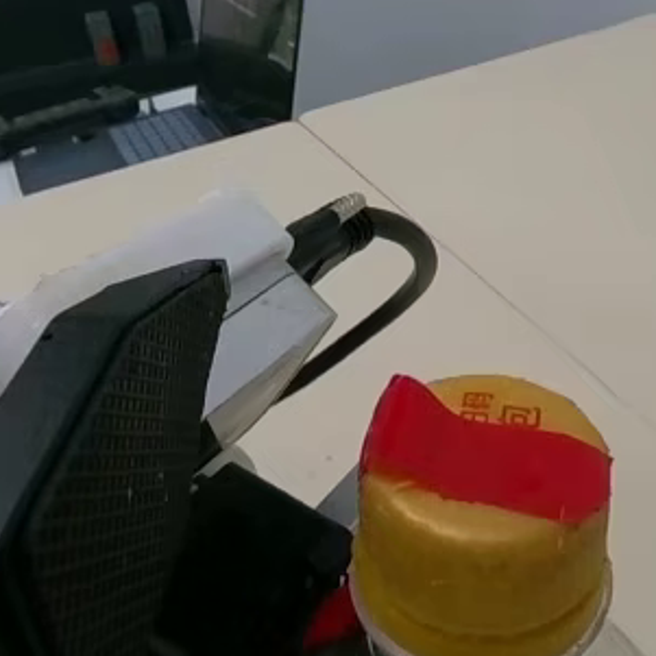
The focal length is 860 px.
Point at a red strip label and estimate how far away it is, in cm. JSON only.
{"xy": [508, 465], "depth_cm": 9.2}
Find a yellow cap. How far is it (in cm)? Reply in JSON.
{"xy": [489, 591], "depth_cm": 8.5}
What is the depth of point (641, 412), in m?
0.371
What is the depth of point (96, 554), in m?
0.066
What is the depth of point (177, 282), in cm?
8.8
